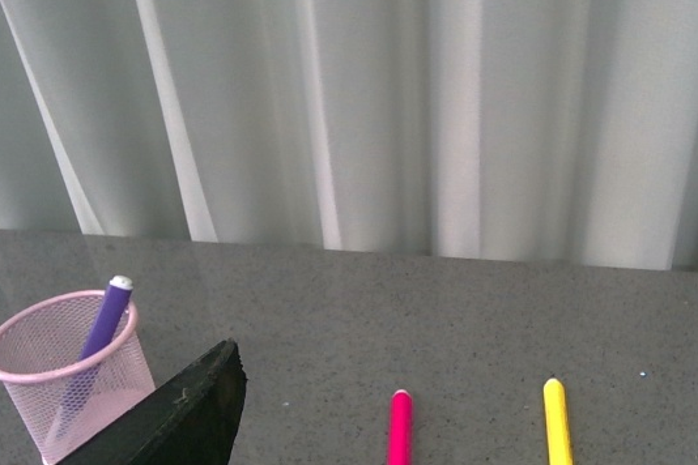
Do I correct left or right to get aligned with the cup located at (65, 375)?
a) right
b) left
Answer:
b) left
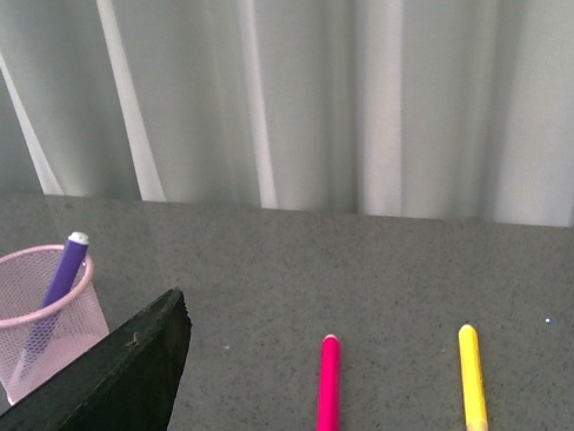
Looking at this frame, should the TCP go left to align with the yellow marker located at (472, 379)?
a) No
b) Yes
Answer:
a) No
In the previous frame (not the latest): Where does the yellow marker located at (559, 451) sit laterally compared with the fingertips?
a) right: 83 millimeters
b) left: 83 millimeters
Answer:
a) right: 83 millimeters
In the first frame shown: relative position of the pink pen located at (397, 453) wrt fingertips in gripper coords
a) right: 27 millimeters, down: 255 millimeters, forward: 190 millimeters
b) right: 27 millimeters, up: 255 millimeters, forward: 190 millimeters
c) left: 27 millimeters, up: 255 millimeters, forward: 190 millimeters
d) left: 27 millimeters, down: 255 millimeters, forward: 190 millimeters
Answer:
d) left: 27 millimeters, down: 255 millimeters, forward: 190 millimeters
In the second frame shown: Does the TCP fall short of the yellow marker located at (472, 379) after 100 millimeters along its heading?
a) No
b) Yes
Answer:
b) Yes
